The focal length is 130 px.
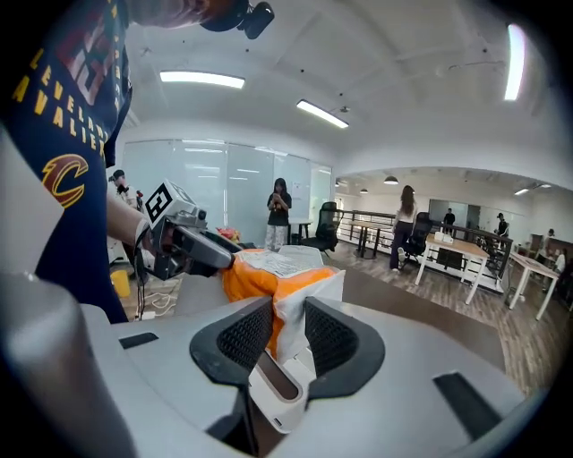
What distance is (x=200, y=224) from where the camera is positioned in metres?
0.219

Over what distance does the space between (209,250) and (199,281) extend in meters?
0.450

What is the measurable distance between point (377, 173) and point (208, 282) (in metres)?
4.479

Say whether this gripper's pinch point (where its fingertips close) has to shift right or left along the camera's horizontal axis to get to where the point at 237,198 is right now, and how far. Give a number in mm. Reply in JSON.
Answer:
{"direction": "left", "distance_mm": 1087}

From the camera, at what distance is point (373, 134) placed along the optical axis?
2.783 metres

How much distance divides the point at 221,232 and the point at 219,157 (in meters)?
2.639

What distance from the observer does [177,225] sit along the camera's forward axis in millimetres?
161

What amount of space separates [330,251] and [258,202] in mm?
2053

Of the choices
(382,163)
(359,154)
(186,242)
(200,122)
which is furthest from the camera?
(359,154)

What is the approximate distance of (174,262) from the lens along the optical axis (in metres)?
0.162

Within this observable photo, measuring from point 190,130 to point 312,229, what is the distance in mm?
3841

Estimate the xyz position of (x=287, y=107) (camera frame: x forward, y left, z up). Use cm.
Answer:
(255.0, 0.6, 295.1)

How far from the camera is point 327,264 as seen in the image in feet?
2.446

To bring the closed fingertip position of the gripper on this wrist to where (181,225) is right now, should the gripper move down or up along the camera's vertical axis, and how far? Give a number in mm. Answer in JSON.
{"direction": "up", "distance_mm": 61}

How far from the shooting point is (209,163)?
2.354 m

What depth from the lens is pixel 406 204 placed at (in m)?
1.882

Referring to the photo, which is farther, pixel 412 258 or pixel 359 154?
pixel 359 154

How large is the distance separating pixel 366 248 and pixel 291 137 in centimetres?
355.0

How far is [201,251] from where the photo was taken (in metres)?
0.160

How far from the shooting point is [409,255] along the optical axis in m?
2.205

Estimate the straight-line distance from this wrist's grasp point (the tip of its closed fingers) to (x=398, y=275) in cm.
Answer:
273.2

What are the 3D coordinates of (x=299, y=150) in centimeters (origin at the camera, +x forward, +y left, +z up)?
(324.3, -30.0, 213.1)

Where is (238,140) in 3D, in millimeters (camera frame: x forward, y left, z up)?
(2525, 1080, 1977)

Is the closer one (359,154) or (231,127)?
(231,127)

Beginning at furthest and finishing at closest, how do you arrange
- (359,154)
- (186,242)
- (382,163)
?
(359,154), (382,163), (186,242)

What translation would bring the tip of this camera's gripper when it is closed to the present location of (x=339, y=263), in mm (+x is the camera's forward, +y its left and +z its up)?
(647, -311, -136)

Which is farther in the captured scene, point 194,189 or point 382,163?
point 382,163
